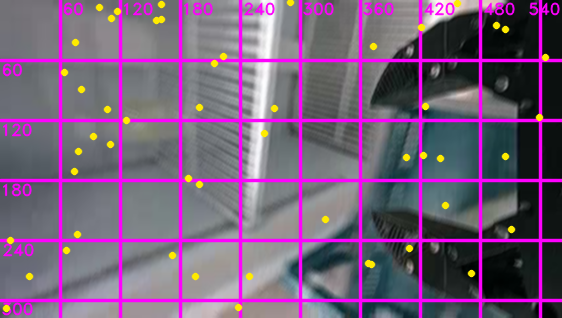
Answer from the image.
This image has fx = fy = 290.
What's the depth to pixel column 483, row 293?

0.102 m

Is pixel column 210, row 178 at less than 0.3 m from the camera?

no

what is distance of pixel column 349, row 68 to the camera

0.770 m

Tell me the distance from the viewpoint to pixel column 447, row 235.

0.125 m

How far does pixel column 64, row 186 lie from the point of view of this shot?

0.476 m

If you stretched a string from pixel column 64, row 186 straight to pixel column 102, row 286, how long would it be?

0.259 m

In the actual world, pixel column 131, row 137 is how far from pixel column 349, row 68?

0.575 m

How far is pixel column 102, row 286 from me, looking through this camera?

0.303 m

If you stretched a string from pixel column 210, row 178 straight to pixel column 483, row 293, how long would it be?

0.489 m

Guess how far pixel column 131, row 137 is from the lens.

0.427 m

